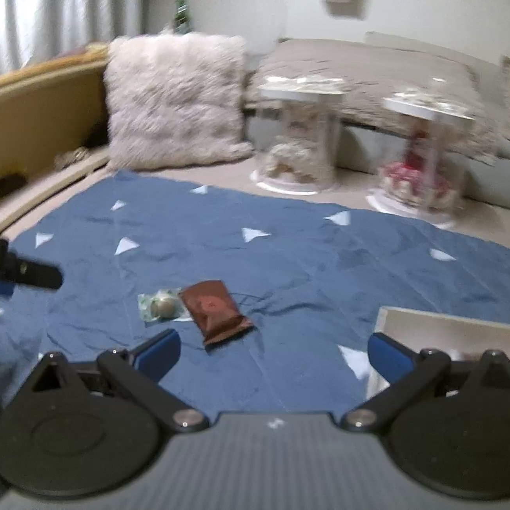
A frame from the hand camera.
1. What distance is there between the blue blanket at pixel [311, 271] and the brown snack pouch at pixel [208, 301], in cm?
12.8
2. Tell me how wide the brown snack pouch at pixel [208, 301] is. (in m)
0.047
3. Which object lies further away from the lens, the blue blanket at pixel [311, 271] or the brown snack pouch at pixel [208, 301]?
blue blanket
